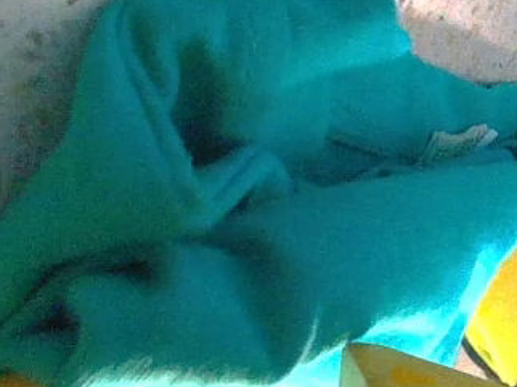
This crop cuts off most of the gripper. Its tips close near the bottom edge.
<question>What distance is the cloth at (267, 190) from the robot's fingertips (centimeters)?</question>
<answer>The Euclidean distance from the gripper fingertips to the cloth is 3 cm.</answer>
